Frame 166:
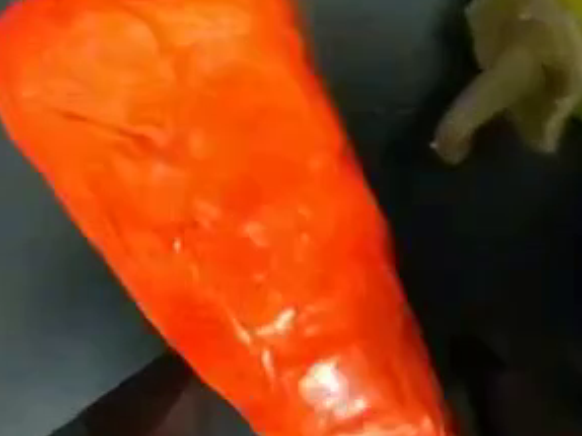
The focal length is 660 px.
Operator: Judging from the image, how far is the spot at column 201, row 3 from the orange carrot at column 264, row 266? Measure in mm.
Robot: Approximately 32 mm.
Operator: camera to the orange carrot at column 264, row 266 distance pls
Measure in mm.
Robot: Maybe 80 mm.
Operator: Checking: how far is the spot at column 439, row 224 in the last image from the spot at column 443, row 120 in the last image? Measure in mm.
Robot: Looks like 20 mm.
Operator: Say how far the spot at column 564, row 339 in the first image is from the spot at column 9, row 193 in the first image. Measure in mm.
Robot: Roughly 103 mm in a straight line.
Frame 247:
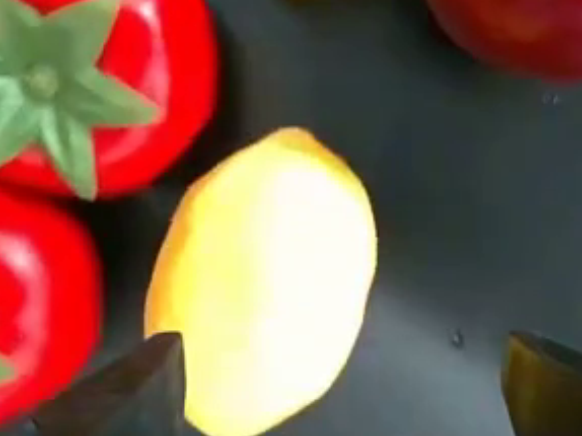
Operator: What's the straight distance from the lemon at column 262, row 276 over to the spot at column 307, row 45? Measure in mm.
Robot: They're about 82 mm apart.
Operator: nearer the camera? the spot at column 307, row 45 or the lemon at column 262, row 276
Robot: the lemon at column 262, row 276
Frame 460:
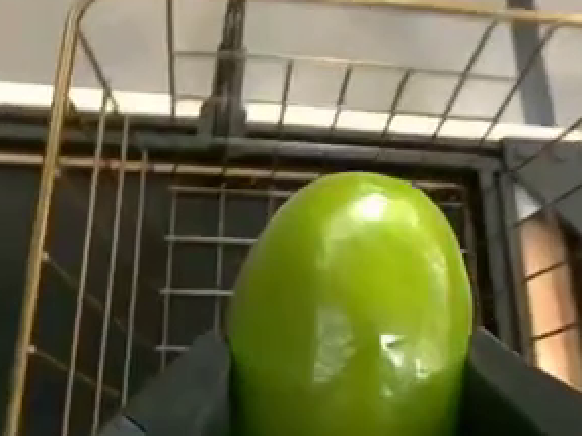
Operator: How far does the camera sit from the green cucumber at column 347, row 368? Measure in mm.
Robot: That's 83 mm.
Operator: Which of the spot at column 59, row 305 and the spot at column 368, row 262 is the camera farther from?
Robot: The spot at column 59, row 305 is the farther one.
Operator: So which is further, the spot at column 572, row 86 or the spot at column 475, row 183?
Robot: The spot at column 572, row 86 is the farther one.
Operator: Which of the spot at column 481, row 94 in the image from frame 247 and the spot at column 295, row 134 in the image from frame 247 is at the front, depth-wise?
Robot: The spot at column 295, row 134 in the image from frame 247 is nearer.
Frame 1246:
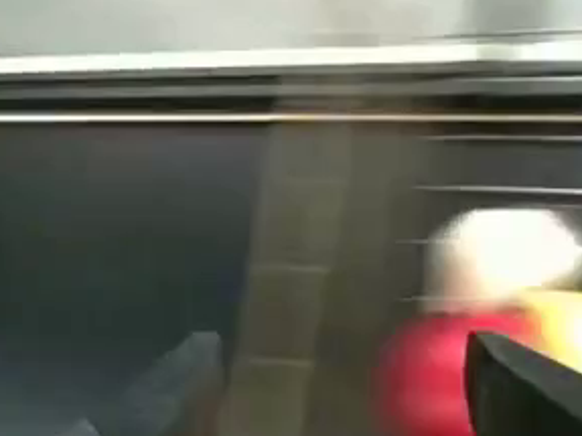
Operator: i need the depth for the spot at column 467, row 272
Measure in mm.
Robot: The depth is 284 mm.
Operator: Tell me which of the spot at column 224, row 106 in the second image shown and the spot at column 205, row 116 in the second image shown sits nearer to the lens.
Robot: I'd say the spot at column 205, row 116 in the second image shown.
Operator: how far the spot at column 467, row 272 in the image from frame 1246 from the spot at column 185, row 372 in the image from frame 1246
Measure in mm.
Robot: About 218 mm apart.
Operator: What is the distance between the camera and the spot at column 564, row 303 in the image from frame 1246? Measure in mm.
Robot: Around 256 mm.
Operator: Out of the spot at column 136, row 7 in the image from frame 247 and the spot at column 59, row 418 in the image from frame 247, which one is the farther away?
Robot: Looks like the spot at column 136, row 7 in the image from frame 247.
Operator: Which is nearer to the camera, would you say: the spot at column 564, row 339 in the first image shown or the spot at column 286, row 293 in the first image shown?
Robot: I'd say the spot at column 286, row 293 in the first image shown.
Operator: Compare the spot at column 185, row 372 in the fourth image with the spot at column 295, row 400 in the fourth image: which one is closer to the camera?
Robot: That's the spot at column 185, row 372 in the fourth image.
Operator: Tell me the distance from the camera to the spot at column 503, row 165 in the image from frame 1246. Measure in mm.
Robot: That's 335 mm.
